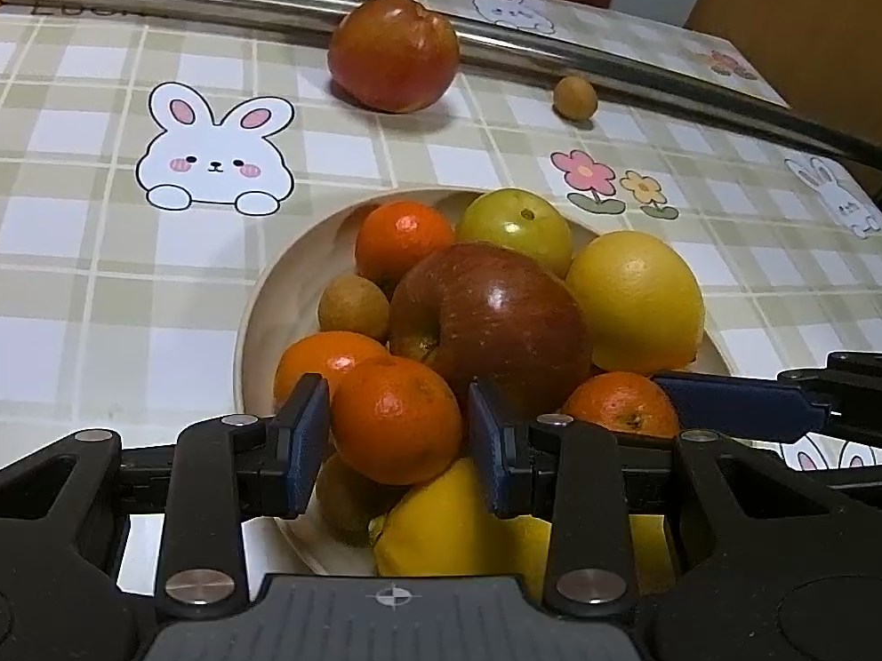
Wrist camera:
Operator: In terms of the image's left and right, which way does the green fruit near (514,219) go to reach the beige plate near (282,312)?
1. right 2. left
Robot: 2.
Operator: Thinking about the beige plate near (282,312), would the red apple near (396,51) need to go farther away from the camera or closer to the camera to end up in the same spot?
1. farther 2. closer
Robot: 2.
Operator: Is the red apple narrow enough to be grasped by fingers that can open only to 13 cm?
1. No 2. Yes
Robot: 2.
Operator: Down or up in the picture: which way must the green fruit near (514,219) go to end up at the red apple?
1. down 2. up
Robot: 2.
